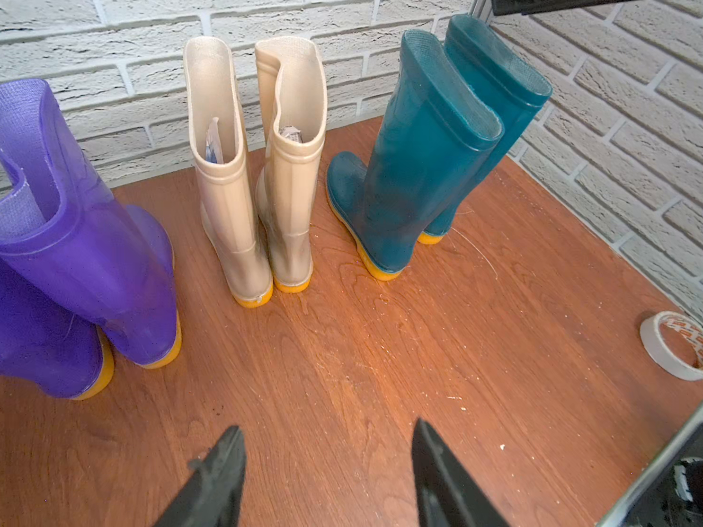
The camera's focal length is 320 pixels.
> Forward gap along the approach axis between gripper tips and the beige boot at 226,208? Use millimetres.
187
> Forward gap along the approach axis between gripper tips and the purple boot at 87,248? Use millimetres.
123
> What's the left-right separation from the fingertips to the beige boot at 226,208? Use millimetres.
left: 86
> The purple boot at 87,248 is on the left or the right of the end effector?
left
